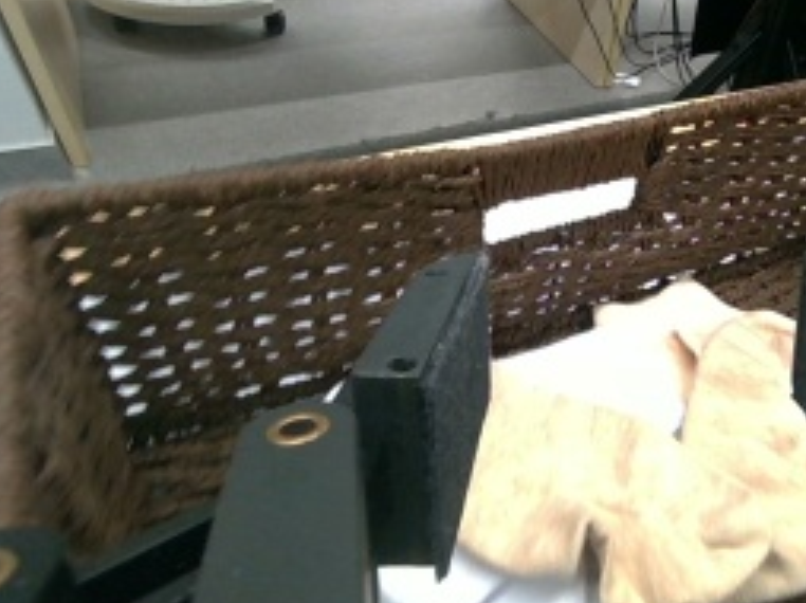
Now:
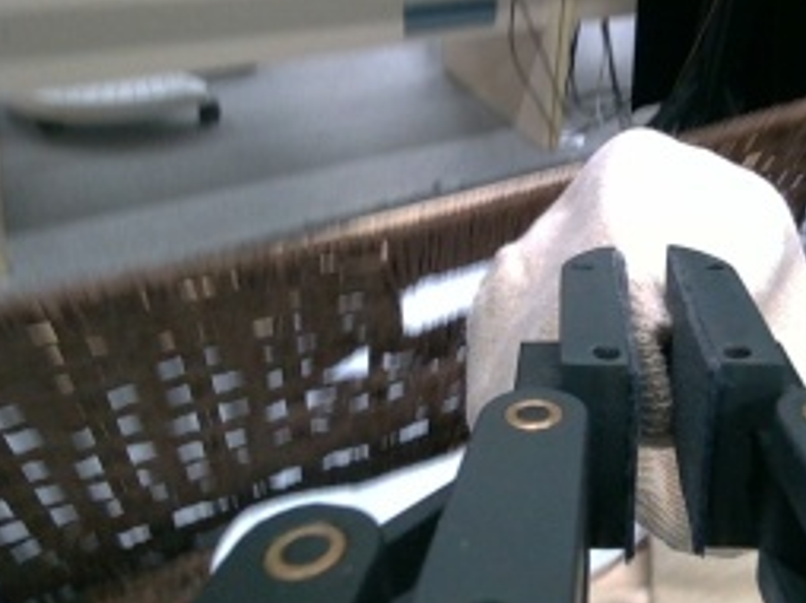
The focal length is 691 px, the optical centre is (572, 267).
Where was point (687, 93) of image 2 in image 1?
[748, 42]
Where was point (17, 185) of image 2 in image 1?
[94, 80]
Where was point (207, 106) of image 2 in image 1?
[274, 16]
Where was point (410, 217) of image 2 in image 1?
[498, 145]
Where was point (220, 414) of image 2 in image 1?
[328, 299]
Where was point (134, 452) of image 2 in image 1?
[260, 322]
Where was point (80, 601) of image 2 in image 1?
[208, 436]
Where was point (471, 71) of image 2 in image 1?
[532, 1]
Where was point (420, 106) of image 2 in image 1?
[478, 33]
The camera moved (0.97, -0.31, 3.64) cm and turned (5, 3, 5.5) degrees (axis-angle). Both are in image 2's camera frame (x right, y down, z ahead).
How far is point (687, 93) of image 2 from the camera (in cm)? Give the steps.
Same point in image 1: (748, 42)
Lens distortion: small
With the camera's turn undone = (748, 42) rotated by (-5, -3, -5.5) degrees = (687, 96)
Disparity in y = 96 − 93 = 3 px, too small to triangulate
Depth by eye ≈ 142.5 cm
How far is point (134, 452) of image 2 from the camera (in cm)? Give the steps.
Same point in image 1: (260, 322)
Lens distortion: small
With the camera's turn undone = (260, 322) rotated by (-5, -3, -5.5) degrees = (221, 418)
Disparity in x = 221 − 134 = 87 px
Pixels from centre = 221 − 572 = -351 px
Depth = (focal length × move right − pixels from centre × move ahead) ÷ disparity = (691 × 0.97 − (-351) × 3.64) ÷ 87 = (670.27 − (-1277.64)) ÷ 87 = 1947.91 ÷ 87 = 22.4 cm
